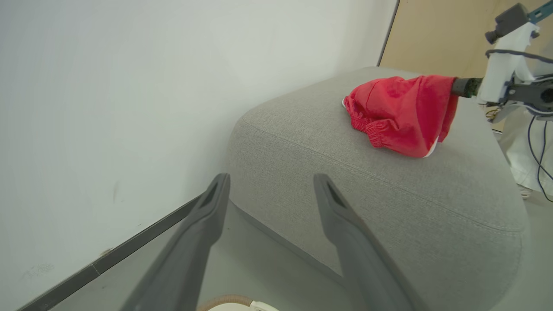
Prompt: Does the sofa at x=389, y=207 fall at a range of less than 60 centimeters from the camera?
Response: Yes

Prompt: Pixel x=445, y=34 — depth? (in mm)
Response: ~1380 millimeters

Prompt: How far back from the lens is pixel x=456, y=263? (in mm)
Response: ~261 millimeters

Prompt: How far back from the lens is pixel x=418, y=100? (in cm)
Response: ~29.2 centimeters

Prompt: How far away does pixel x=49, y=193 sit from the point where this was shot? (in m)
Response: ~0.324 meters

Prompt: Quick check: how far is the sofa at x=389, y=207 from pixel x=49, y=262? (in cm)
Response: ~59.3 centimeters

